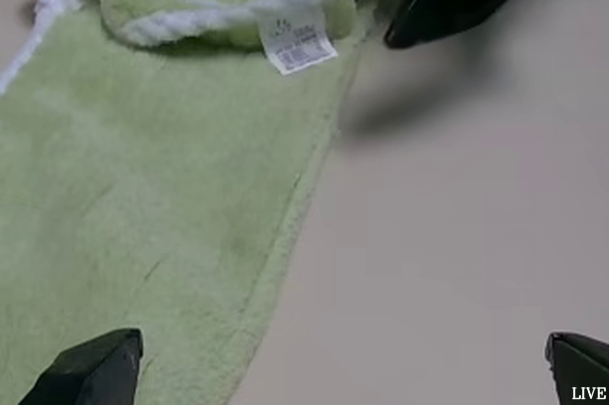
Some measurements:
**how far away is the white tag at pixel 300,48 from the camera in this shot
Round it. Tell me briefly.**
About 0.29 m.

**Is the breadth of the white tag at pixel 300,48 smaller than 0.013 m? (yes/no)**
no

